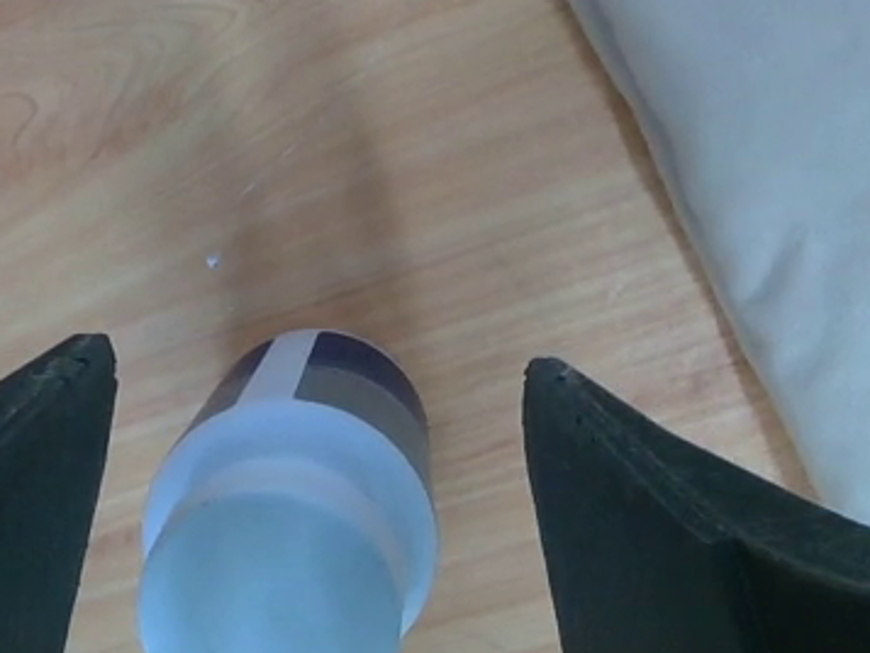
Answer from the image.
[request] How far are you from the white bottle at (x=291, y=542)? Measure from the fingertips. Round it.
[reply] The white bottle at (x=291, y=542) is 3 centimeters away.
